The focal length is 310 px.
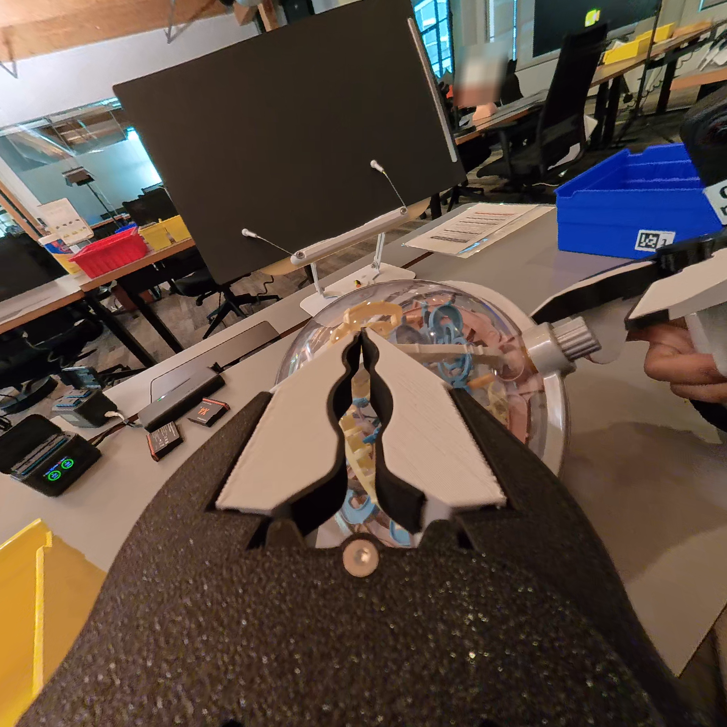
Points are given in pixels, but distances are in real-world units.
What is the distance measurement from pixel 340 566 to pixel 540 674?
0.030 m

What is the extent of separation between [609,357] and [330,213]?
43.3cm

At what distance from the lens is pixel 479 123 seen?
2.262 m

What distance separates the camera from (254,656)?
4.1 centimetres

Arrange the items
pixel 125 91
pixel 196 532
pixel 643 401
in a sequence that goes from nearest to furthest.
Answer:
pixel 196 532, pixel 643 401, pixel 125 91

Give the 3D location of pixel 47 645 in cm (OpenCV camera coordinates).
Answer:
(-18.3, 16.3, 17.7)

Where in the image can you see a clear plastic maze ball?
(492,377)

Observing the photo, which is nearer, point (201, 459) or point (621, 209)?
point (201, 459)

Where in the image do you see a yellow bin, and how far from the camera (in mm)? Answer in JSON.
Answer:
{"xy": [27, 590], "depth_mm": 256}

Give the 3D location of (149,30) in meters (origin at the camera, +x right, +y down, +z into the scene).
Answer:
(-3.269, -5.093, 4.664)

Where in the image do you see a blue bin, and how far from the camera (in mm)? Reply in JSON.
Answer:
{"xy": [629, 204], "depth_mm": 426}

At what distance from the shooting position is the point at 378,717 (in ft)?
0.122

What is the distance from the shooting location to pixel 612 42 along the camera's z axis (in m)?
3.440

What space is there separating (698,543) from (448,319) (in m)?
0.231

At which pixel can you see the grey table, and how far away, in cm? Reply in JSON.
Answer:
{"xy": [613, 452], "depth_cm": 26.5}

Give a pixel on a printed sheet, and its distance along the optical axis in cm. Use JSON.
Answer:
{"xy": [472, 230], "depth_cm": 73.2}

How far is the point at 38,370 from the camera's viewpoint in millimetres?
1461

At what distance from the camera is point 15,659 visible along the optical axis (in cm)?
26.1

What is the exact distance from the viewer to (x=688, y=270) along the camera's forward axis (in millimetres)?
144

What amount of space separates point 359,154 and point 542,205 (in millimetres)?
495

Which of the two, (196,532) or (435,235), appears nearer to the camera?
(196,532)

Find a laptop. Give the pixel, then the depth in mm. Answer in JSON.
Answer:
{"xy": [220, 346], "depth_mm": 639}

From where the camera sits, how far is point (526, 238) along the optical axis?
623 mm
